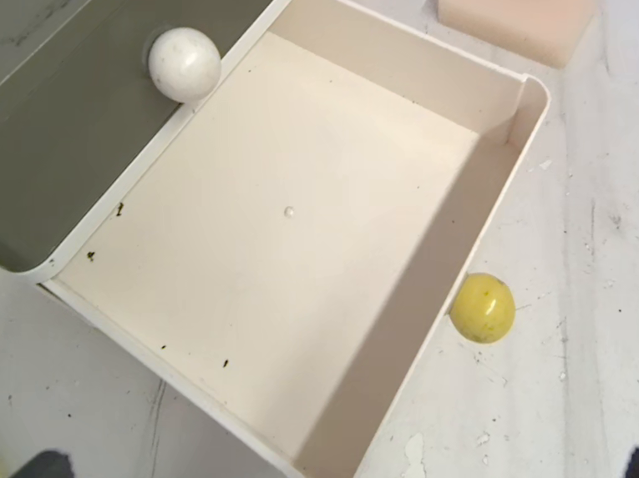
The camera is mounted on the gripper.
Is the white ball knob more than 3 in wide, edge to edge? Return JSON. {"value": false}
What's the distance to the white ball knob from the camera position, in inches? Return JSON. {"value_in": 8.9}
